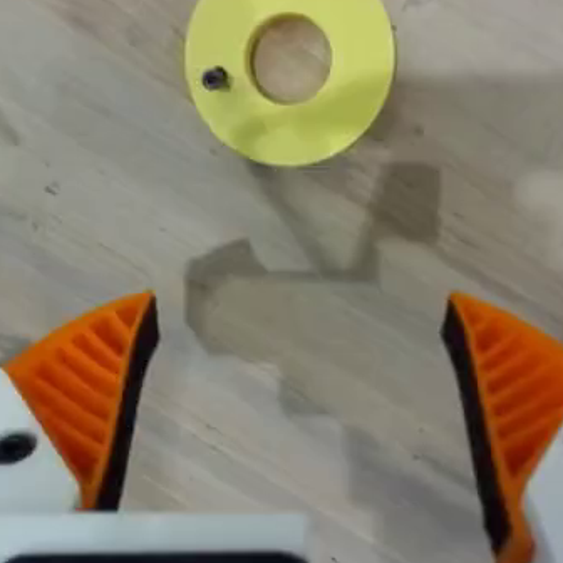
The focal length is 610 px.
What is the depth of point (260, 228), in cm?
29.3
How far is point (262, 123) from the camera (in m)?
0.267
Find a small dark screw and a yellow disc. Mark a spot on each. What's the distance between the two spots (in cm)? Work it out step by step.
Small dark screw: at (215, 77), depth ~ 25.6 cm
Yellow disc: at (282, 134), depth ~ 26.7 cm
Offset in the image plane ~ 3.5 cm
Depth offset = 26.7 - 25.6 = 1.1 cm
Distance = sqrt(offset in the image plane**2 + depth offset**2) = sqrt(3.5**2 + 1.1**2) = 3.7 cm
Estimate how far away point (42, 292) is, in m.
0.313
